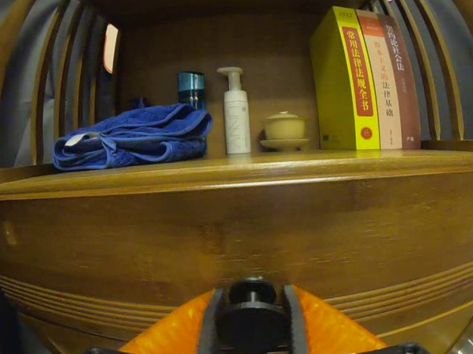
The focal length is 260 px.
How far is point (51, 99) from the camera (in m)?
0.290
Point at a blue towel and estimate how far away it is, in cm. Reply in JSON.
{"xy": [153, 134], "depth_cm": 27.3}
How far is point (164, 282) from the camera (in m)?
0.156
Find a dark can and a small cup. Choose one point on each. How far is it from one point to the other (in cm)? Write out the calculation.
Dark can: at (188, 79), depth ~ 45.1 cm
Small cup: at (283, 124), depth ~ 44.7 cm
Offset in the image plane ~ 21.3 cm
Depth offset = 45.1 - 44.7 = 0.4 cm
Straight-line distance = sqrt(offset in the image plane**2 + depth offset**2) = sqrt(21.3**2 + 0.4**2) = 21.3 cm
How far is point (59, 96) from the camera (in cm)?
30.1
